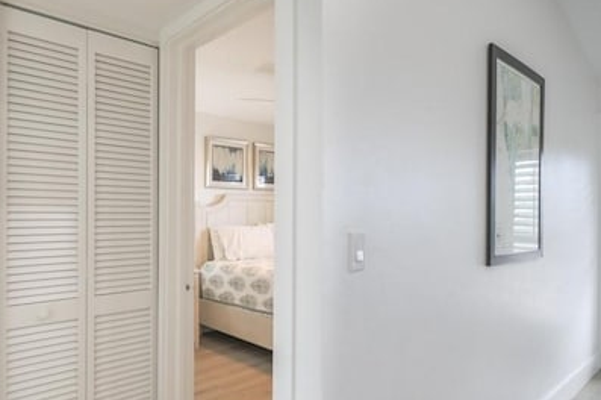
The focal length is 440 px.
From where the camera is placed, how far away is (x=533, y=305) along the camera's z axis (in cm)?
235

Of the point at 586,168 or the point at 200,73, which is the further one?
the point at 200,73

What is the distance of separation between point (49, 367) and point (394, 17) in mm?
1797

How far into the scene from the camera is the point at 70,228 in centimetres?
177

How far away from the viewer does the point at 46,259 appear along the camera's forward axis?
1715 mm

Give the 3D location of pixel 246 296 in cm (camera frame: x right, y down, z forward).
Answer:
(-49, 87, 396)

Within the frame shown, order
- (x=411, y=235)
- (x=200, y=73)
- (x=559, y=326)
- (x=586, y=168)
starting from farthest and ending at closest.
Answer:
(x=200, y=73)
(x=586, y=168)
(x=559, y=326)
(x=411, y=235)

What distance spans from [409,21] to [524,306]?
158 cm

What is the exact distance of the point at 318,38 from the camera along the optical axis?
1264 mm

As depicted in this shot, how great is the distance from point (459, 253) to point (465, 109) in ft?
1.95

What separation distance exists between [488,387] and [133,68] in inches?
83.0

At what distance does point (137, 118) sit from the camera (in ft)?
6.45

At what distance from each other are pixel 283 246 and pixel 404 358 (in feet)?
2.00

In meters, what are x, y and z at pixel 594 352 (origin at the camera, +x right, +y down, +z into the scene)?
(2.27, 1.18, 3.28)

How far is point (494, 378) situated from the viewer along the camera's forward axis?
199 cm

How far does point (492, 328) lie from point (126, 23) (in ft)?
6.84

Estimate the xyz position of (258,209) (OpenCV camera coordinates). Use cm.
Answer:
(-53, 14, 560)

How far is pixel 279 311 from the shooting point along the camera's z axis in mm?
1309

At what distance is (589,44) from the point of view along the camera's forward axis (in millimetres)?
3082

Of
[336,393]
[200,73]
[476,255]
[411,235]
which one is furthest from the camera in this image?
[200,73]

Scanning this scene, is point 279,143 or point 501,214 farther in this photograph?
point 501,214

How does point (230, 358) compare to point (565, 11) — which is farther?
point (230, 358)

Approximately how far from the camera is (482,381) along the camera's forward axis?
1904 mm
